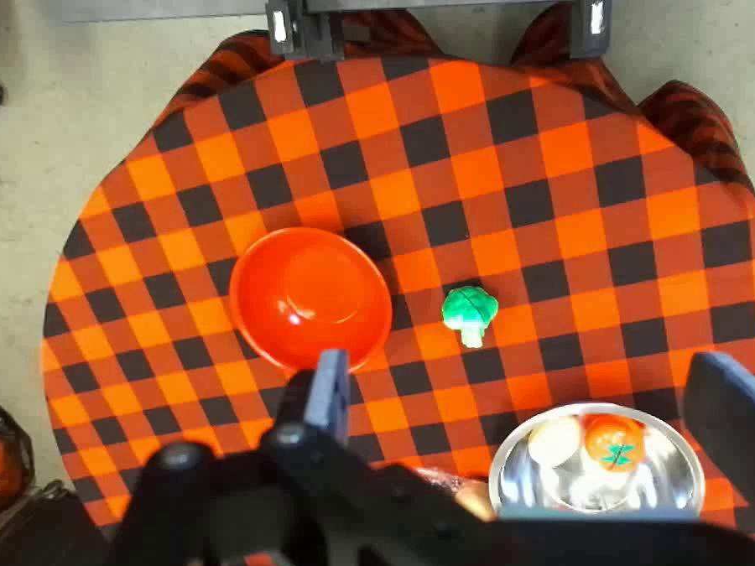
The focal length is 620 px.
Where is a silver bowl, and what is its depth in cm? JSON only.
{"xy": [575, 487], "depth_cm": 68.0}
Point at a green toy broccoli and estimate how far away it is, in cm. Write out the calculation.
Location: (470, 304)
Edge pixels: (443, 303), (488, 324)
Apparent span = √((488 - 443)² + (324 - 303)²) = 50 px
Actual span ≈ 4.9 cm
Distance from the camera = focal length · actual span / apparent span = 620 · 4.9 / 50 = 60.8 cm
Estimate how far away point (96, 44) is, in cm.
140.1
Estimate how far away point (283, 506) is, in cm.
11.3
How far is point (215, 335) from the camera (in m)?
0.707
